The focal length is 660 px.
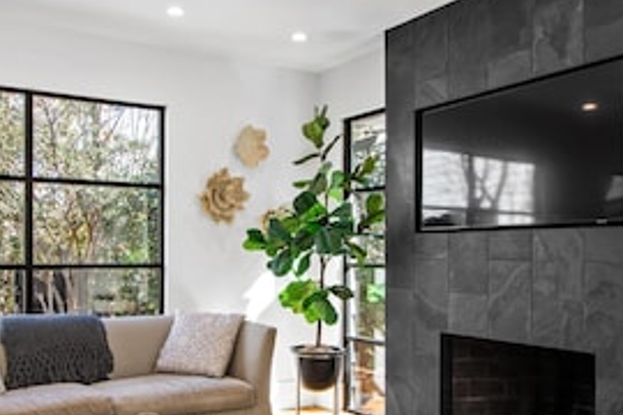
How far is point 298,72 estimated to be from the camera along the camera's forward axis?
5.66 m

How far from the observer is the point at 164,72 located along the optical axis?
5002 mm

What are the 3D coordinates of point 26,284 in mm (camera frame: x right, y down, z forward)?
(-1913, 520, 4327)

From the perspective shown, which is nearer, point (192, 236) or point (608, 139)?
point (608, 139)

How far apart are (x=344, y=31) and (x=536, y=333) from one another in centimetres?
237

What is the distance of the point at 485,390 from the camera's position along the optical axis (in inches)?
161

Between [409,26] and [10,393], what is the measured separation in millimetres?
3240

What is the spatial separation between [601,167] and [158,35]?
119 inches

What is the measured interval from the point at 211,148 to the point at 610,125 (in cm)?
297

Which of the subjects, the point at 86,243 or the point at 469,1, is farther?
the point at 86,243

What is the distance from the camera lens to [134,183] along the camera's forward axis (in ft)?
16.0

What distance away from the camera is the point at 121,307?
4.75m

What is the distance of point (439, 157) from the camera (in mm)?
4072

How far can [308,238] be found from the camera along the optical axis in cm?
472

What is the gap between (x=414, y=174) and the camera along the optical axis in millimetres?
4268

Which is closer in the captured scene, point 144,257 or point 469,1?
point 469,1

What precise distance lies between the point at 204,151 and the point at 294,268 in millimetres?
1165

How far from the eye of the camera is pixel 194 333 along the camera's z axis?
4152 millimetres

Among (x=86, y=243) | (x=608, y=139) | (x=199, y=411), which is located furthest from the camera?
(x=86, y=243)

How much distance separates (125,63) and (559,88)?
2.98m

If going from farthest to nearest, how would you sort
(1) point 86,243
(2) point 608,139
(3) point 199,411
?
(1) point 86,243 → (3) point 199,411 → (2) point 608,139

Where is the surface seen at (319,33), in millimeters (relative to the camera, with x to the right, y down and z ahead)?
(42, -1188, 4643)

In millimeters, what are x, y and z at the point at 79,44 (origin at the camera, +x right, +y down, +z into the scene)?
(-1626, -1127, 4616)
